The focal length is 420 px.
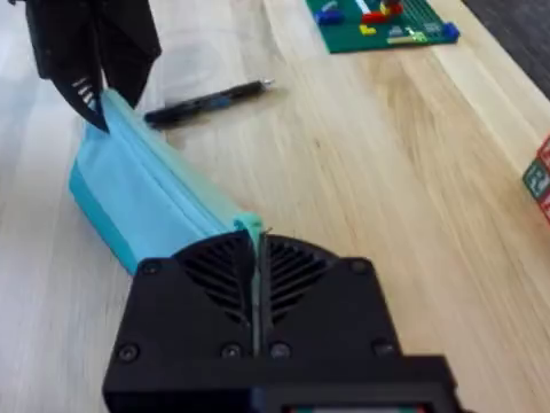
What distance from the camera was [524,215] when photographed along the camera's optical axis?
1.211 feet

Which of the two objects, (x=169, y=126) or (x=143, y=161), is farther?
(x=169, y=126)

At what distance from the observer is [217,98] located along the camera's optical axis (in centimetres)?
43.2

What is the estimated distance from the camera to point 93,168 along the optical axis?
32.0 centimetres

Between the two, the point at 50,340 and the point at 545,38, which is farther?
the point at 545,38

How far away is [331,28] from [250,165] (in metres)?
0.25

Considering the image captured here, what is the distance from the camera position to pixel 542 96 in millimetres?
466

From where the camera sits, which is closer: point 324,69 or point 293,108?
point 293,108

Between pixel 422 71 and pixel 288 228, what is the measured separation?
0.27 m

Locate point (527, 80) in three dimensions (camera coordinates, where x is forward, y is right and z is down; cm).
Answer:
(48.3, 28.2, -14.1)

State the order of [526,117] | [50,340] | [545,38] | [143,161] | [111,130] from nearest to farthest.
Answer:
[143,161] → [50,340] → [111,130] → [526,117] → [545,38]

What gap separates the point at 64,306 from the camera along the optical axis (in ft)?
0.98

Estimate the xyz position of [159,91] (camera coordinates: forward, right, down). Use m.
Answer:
(0.450, -0.126, -0.126)

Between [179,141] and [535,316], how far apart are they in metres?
0.33

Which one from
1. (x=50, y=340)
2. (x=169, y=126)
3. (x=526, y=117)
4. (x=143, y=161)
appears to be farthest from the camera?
(x=526, y=117)

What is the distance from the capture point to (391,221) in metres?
0.36

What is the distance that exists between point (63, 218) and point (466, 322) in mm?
325

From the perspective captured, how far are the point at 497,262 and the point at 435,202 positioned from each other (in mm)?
68

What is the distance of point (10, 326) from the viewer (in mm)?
287

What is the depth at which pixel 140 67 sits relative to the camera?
12.60 inches

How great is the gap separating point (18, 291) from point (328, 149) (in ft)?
0.94

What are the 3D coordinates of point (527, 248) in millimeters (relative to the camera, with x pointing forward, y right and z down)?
(349, 203, 34)

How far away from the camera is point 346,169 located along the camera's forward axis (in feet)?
1.29
